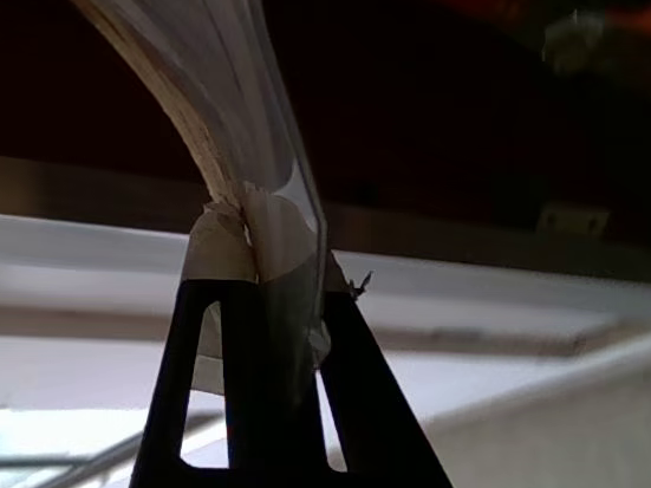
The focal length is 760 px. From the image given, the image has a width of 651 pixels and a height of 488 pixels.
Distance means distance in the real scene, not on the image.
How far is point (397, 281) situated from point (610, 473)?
1.442m

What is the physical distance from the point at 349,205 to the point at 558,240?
8.9cm

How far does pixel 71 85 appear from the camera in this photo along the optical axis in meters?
0.271

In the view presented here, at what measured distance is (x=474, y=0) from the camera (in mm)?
297

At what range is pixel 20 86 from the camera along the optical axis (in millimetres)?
259

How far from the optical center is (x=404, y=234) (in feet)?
0.952

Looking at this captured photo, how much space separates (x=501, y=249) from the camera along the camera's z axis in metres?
0.313

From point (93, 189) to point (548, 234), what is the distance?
0.636 feet

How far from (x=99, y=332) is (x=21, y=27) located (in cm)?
71.4

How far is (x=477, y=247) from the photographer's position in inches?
12.08

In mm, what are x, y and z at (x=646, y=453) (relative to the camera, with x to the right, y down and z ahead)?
(581, 388, 1514)

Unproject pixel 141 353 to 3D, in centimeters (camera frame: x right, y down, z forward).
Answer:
(-24.6, 14.6, 98.6)

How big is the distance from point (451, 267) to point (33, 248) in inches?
6.06

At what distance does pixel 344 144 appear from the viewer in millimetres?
329

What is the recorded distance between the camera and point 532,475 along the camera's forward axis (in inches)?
67.90

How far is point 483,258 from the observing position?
1.002 ft

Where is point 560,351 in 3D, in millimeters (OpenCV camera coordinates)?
(381, 180, 1349)
